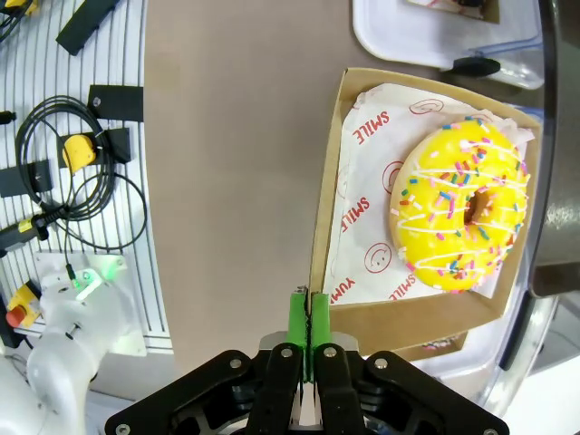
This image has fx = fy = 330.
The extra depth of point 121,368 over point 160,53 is 1211 mm.
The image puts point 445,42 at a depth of 333 mm.
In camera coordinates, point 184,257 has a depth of 419 mm.
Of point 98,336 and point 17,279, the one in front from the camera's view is point 98,336.
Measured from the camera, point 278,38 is 343 mm away.
